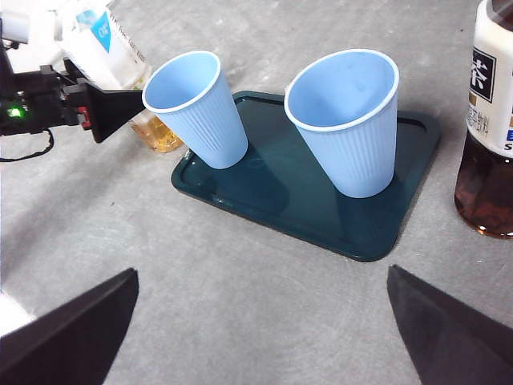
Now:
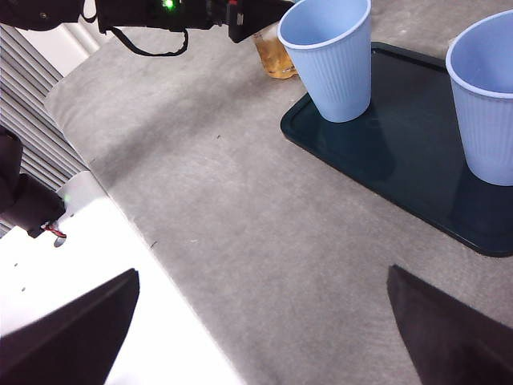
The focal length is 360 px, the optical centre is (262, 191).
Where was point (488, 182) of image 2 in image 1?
[354, 197]
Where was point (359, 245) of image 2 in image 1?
[260, 279]
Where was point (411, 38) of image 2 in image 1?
[273, 82]
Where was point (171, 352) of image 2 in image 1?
out of view
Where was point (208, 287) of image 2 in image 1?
[122, 364]
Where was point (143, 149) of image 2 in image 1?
[35, 233]
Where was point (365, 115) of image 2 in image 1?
[245, 158]
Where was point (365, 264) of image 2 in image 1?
[268, 297]
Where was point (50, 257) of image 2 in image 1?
out of view
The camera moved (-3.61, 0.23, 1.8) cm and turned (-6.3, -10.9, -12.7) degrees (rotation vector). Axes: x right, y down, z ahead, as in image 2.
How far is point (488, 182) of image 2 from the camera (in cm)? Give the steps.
In image 1: (354, 197)
Lens distortion: small
With the camera's turn undone = (354, 197) rotated by (6.3, 10.9, 12.7) degrees = (432, 186)
Shift in x = 432 - 488 = -56 px
Pixels from centre = 432 - 262 = 170 px
Depth = (focal length × move right - pixels from centre × move ahead) / shift = (360 × (-3.61) - 170 × 1.8) / (-56) = (-1299.6 - 306) / (-56) = -1605.6 / (-56) = 28.7 cm
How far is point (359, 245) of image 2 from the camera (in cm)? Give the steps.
In image 1: (260, 279)
Lens distortion: small
With the camera's turn undone = (260, 279) rotated by (6.3, 10.9, 12.7) degrees = (313, 244)
Shift in x = 313 - 359 = -46 px
Pixels from centre = 313 - 262 = 51 px
Depth = (focal length × move right - pixels from centre × move ahead) / shift = (360 × (-3.61) - 51 × 1.8) / (-46) = (-1299.6 - 91.8) / (-46) = -1391.4 / (-46) = 30.2 cm
